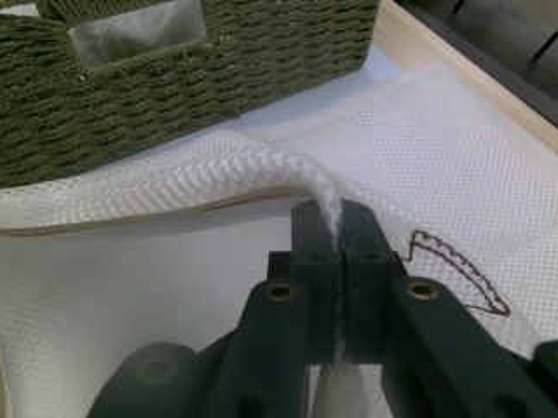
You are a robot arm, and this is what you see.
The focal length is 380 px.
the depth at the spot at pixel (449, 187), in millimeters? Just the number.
271
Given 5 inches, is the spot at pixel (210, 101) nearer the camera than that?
no
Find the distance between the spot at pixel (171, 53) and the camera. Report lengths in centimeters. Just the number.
24.7
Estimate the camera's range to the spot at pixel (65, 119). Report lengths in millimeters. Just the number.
246
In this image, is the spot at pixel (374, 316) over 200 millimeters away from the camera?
no
